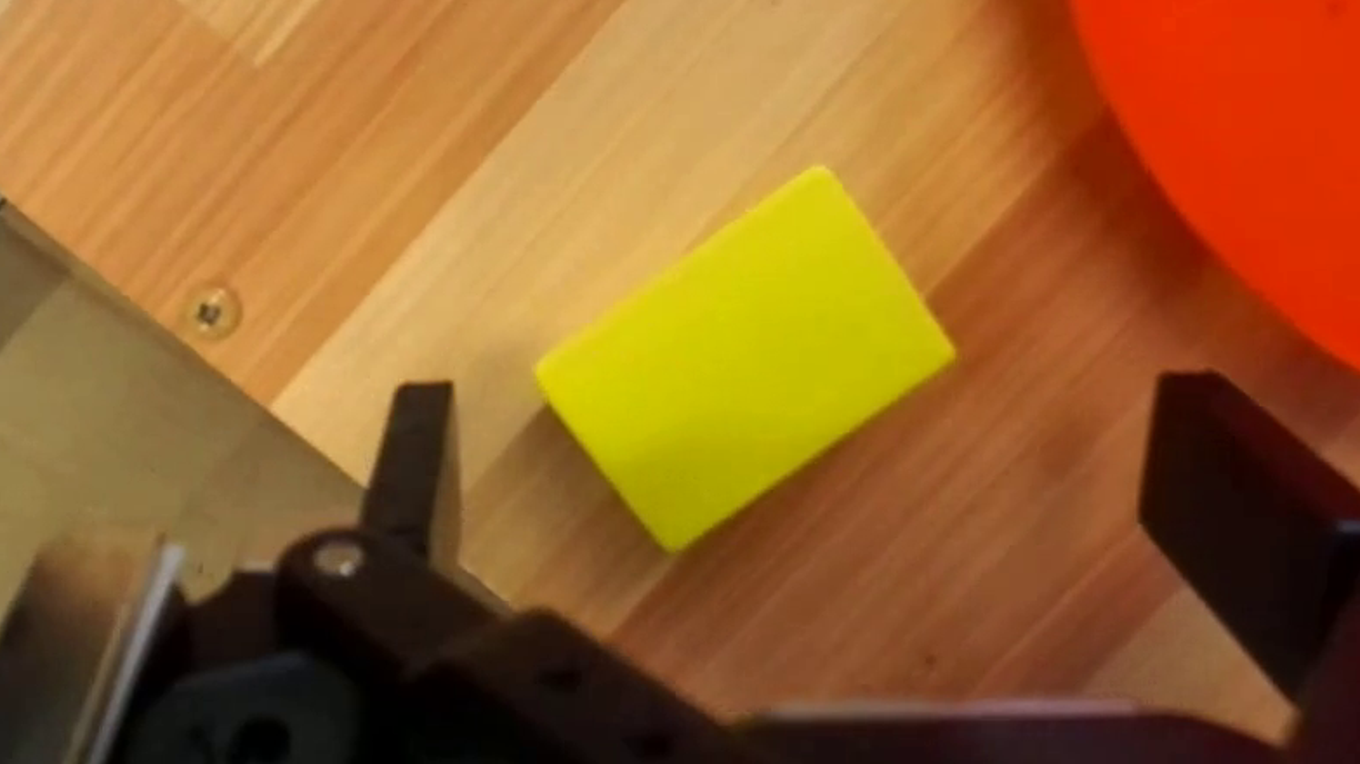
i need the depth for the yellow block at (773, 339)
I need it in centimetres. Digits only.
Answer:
15.4
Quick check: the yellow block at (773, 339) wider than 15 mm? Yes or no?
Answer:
yes
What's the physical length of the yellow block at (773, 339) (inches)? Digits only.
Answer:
1.7
